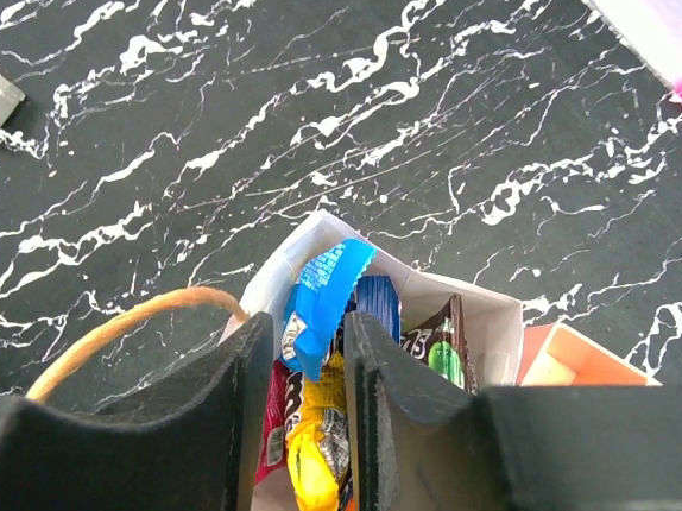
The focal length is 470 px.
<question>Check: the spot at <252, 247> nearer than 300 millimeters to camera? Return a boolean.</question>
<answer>false</answer>
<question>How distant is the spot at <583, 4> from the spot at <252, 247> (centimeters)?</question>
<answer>36.3 centimeters</answer>
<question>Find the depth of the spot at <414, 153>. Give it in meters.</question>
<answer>0.396 meters</answer>
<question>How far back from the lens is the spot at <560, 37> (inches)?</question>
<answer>16.3 inches</answer>
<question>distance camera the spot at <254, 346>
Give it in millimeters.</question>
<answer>116 millimeters</answer>
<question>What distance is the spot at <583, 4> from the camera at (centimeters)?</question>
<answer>42.0 centimeters</answer>
